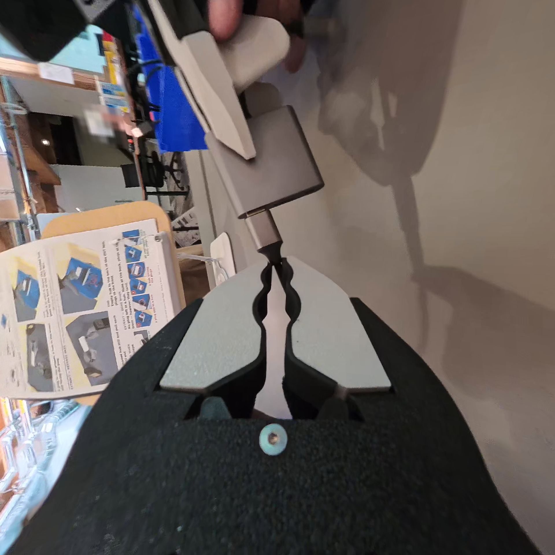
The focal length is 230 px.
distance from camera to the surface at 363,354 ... 0.07m
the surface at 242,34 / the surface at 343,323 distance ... 0.15m
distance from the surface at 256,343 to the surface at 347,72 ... 0.21m
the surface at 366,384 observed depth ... 0.06m
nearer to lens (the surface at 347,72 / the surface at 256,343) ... the surface at 256,343
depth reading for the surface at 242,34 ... 0.12m
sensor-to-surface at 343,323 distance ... 0.08m
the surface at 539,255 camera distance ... 0.11m
